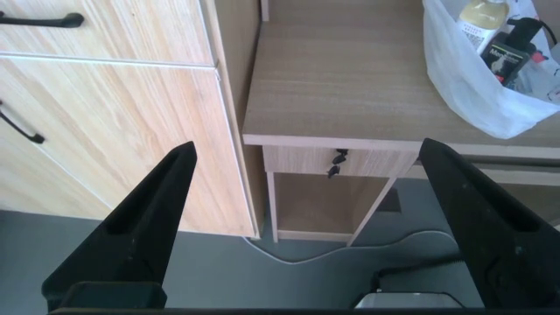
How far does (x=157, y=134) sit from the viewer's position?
54.4 centimetres

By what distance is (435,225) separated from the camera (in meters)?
1.124

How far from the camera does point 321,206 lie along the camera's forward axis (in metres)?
1.036

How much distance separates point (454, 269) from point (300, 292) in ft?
1.880

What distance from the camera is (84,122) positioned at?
0.533 m

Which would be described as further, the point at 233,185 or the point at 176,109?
the point at 233,185

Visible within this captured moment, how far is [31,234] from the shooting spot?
1.139 m

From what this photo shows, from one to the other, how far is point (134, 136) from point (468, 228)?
0.574 m

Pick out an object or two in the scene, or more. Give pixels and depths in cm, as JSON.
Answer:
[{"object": "bag", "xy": [477, 79], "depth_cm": 42.4}]

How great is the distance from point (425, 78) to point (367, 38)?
154 mm

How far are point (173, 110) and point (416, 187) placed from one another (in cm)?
106.6

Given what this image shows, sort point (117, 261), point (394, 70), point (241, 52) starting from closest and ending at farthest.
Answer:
point (117, 261) → point (241, 52) → point (394, 70)

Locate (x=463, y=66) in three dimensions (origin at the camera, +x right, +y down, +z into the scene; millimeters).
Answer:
(287, -149, 439)

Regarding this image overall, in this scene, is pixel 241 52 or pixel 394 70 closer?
pixel 241 52

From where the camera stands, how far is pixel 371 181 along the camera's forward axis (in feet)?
2.596

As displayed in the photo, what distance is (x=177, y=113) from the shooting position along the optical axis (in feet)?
1.606

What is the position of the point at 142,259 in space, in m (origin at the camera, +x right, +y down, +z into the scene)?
(-0.038, 0.027, 0.083)

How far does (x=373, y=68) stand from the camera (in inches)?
22.17
